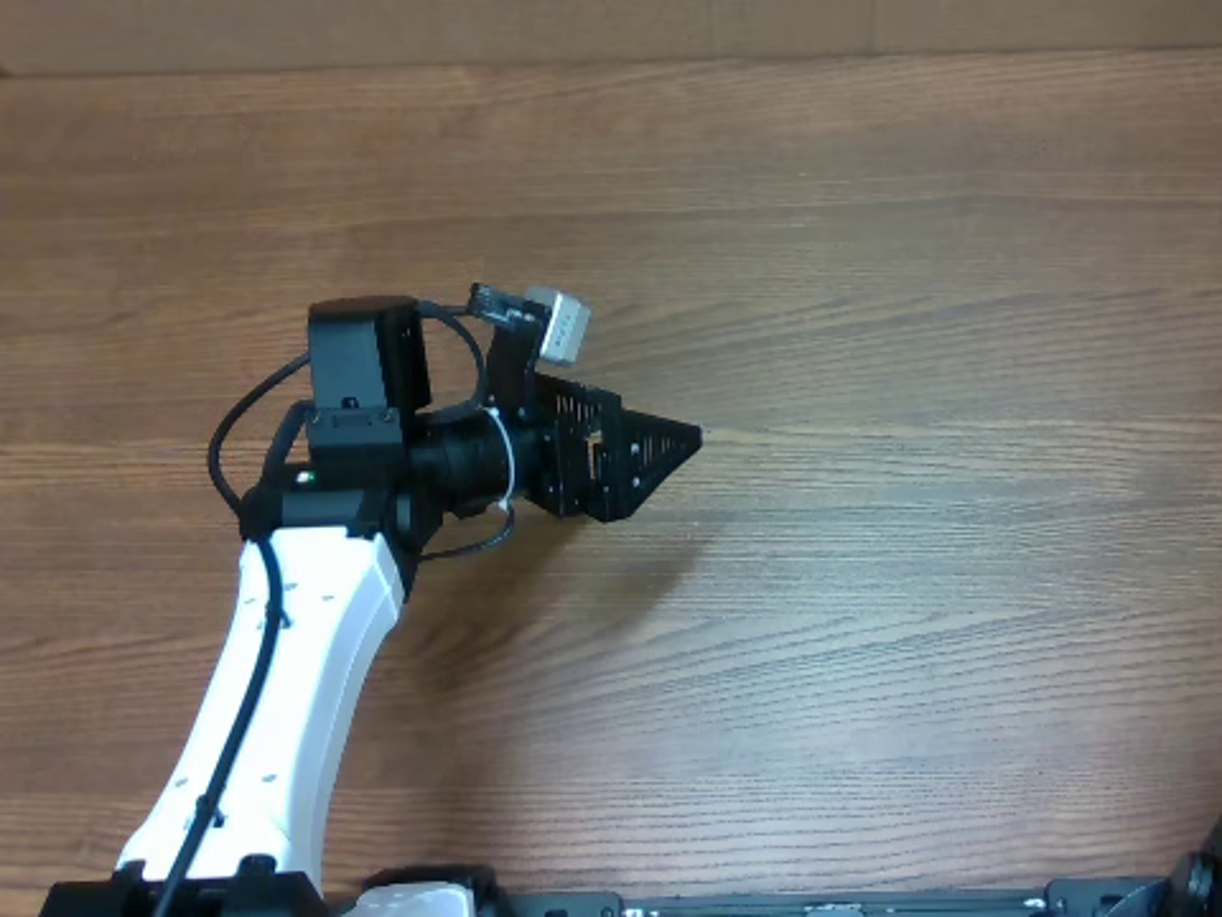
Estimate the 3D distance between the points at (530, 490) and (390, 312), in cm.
13.8
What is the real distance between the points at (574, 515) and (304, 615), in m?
0.20
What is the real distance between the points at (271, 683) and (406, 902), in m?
0.21
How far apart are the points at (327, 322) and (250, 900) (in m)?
0.30
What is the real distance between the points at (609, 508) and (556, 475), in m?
0.04
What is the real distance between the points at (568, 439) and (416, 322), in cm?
10.6
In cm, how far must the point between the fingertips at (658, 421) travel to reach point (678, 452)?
5.7
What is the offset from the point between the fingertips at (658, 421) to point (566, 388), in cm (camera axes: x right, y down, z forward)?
-6.2, -2.2, 0.9
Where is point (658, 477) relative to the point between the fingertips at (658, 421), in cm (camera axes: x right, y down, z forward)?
0.6, 3.6, -6.2
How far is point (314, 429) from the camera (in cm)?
60.9
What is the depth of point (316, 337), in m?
0.60
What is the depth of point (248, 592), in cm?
51.6
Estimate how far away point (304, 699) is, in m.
0.47
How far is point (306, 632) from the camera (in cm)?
49.6
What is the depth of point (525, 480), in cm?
68.5
